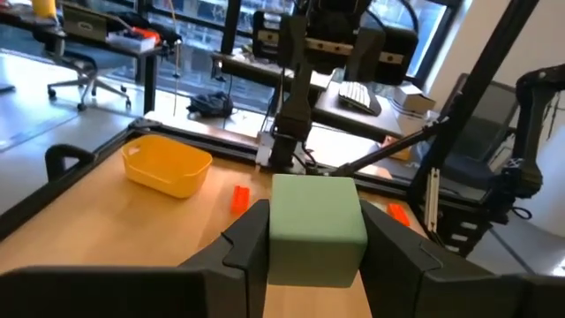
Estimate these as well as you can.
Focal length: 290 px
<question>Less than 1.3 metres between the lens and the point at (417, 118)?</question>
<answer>no</answer>
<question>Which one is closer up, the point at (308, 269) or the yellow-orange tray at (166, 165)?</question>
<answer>the point at (308, 269)</answer>
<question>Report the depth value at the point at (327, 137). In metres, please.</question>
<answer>roughly 1.125 metres</answer>
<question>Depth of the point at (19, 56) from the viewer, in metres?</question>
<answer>roughly 3.199 metres</answer>
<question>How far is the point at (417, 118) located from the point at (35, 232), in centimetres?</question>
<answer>roughly 321.3 centimetres</answer>
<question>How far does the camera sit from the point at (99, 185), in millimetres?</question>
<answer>roughly 512 millimetres</answer>
